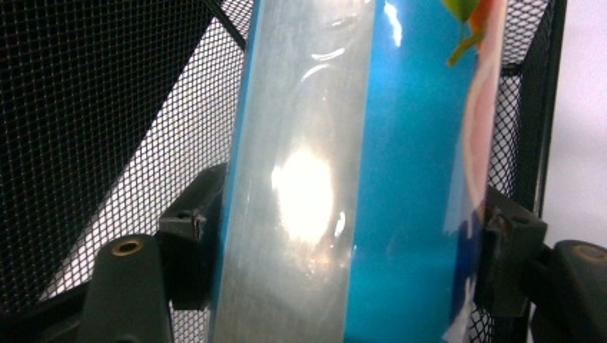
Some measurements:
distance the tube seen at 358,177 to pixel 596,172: 14.4 centimeters
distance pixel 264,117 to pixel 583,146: 15.8 centimeters
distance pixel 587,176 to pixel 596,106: 3.6 centimeters
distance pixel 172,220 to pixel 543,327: 8.1 centimeters
